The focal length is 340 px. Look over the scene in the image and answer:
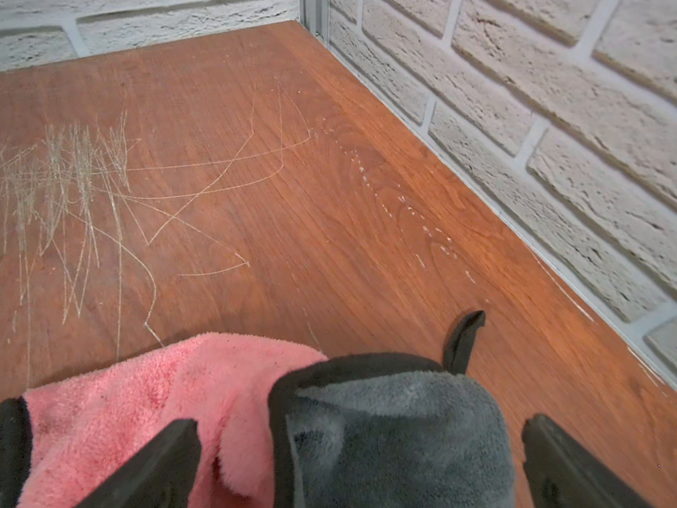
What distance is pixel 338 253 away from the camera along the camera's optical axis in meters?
0.25

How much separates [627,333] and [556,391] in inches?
4.26

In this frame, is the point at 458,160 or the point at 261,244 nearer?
the point at 261,244

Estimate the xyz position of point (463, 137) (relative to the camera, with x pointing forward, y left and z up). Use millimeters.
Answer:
(330, -126, 109)

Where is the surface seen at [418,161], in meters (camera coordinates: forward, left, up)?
(0.318, -0.077, 0.083)

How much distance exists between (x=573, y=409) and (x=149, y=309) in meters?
0.27

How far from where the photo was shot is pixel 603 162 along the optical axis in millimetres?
223

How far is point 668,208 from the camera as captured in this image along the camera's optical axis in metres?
0.20

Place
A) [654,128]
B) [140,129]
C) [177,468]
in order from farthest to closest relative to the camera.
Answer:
[140,129] > [654,128] > [177,468]

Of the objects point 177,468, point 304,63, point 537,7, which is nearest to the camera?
point 177,468

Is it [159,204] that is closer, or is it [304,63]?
[159,204]

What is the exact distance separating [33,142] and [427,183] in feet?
1.10

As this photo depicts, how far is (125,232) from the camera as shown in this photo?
0.831 ft

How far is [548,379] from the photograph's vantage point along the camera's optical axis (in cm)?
20.5

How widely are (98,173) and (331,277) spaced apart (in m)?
0.20

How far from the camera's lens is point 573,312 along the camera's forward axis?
0.23 meters

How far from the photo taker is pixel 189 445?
9.7 centimetres

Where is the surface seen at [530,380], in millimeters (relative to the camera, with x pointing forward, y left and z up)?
(204, -120, -73)

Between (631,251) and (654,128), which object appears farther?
(631,251)

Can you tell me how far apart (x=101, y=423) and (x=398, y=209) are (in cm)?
22.1

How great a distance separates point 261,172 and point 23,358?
185mm

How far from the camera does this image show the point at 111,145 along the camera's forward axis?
1.000 ft

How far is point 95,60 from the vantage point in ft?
1.27
